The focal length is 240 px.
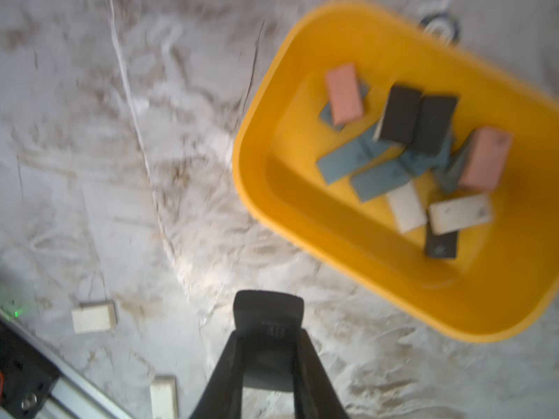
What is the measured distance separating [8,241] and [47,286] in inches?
2.69

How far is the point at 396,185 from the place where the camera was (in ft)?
0.70

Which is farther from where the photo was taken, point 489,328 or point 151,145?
point 151,145

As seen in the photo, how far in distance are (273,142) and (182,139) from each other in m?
0.10

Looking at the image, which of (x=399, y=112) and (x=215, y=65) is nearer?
(x=399, y=112)

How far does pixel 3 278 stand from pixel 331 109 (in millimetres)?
407

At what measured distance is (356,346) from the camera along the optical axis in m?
0.24

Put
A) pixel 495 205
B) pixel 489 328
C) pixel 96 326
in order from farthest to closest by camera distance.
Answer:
pixel 96 326, pixel 495 205, pixel 489 328

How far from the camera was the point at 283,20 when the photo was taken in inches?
9.20

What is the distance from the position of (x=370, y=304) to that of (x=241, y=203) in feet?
0.53

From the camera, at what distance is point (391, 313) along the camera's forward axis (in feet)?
0.79

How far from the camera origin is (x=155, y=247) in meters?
0.25

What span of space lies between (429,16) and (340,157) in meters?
0.15

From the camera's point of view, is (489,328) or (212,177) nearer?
(489,328)

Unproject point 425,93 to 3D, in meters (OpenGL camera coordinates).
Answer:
(0.121, 0.090, -0.202)

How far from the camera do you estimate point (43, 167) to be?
0.827 feet

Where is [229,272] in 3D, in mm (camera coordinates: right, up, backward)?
(-53, -62, -247)

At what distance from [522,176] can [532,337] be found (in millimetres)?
146

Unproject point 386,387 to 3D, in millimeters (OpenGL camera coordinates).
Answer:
(108, -169, -245)

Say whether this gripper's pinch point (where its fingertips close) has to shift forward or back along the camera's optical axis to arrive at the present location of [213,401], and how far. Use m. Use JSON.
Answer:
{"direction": "back", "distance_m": 0.034}

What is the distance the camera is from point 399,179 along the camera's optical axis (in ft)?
0.69

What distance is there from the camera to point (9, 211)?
10.11 inches

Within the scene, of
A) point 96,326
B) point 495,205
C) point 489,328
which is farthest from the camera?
point 96,326

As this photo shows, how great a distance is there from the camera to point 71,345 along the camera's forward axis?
0.26 meters

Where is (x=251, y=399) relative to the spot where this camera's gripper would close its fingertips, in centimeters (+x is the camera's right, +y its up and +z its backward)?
(-2.7, -14.0, -15.7)

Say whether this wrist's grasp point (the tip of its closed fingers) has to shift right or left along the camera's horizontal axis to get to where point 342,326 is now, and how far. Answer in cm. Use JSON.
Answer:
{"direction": "right", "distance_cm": 6.8}

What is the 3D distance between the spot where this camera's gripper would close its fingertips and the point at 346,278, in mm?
164
